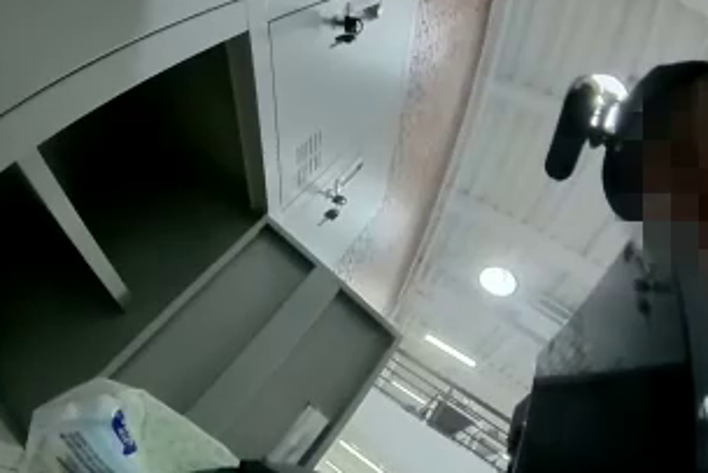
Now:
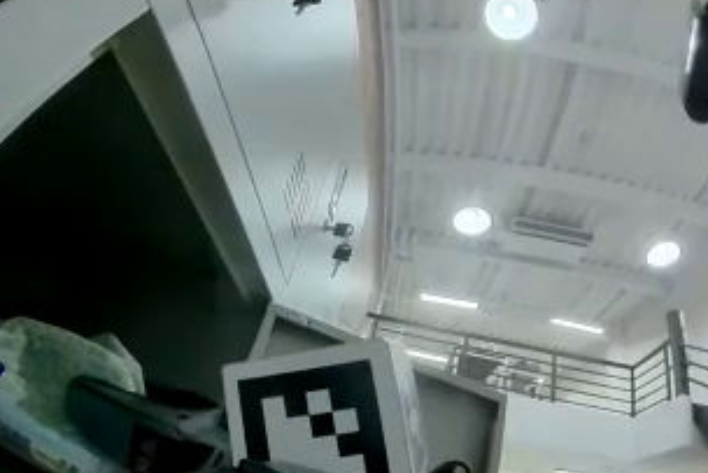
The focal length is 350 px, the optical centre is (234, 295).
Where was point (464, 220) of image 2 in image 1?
[491, 278]
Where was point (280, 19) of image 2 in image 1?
[326, 46]
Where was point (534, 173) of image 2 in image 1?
[573, 260]
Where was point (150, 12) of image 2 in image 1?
[246, 32]
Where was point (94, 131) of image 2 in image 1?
[200, 78]
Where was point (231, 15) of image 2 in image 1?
[294, 39]
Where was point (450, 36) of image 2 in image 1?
[540, 100]
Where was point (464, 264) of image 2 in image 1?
[478, 321]
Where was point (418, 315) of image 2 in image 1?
[418, 353]
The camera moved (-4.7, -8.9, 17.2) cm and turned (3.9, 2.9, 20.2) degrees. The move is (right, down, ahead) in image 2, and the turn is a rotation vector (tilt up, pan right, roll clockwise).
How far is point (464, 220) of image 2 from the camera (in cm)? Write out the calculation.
In image 1: (491, 278)
Lens distortion: too large to triangulate
Depth by eye ≈ 398.7 cm
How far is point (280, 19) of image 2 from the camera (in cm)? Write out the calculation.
In image 1: (326, 46)
Lens distortion: too large to triangulate
Depth by eye ≈ 23.7 cm
